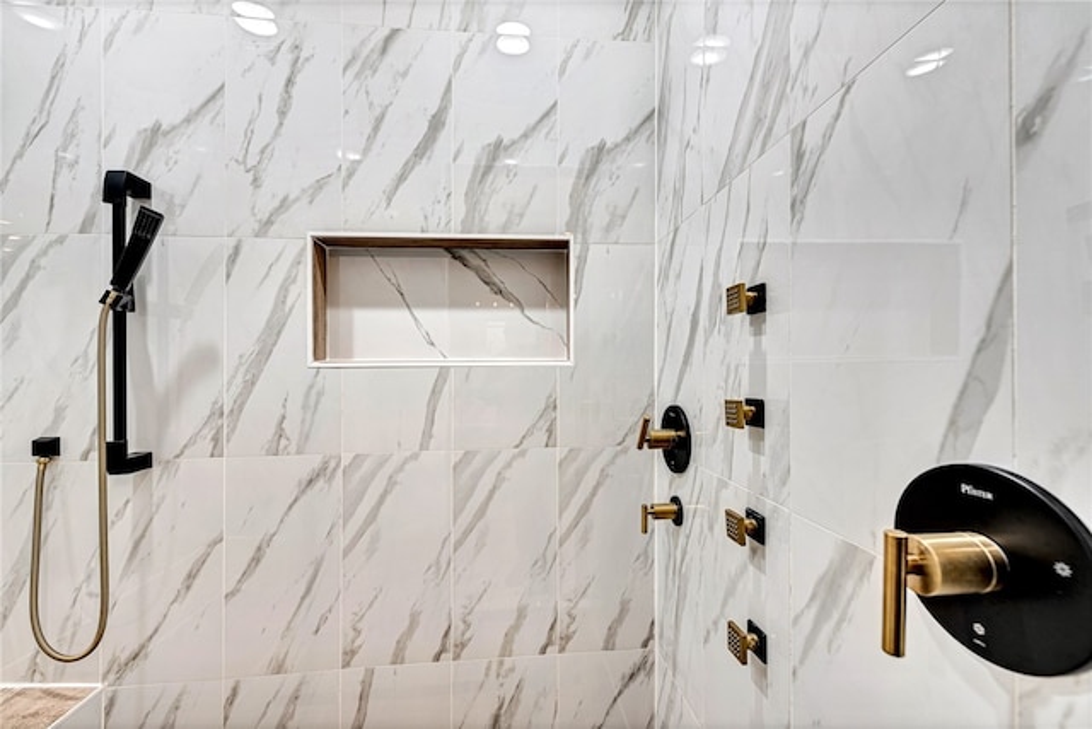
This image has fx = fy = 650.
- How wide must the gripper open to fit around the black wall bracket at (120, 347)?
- About 0.05m.
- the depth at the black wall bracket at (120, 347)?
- About 1.49m.
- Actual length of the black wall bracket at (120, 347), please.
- About 0.69m.
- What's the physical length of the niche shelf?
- About 0.68m.
